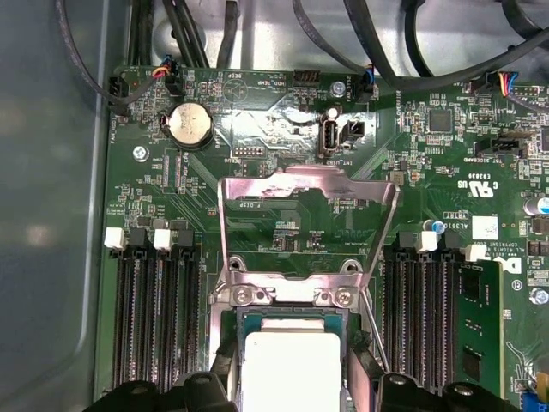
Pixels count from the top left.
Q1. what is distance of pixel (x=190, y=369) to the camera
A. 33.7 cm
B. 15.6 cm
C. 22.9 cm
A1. B.

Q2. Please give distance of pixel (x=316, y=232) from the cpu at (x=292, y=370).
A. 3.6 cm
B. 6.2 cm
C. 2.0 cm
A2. B.

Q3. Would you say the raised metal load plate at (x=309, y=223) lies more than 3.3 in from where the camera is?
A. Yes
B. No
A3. A.

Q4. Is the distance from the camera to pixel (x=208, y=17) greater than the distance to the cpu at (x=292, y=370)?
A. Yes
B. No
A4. A.

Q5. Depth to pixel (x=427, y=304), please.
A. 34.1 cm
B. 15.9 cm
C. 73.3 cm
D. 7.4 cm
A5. B.

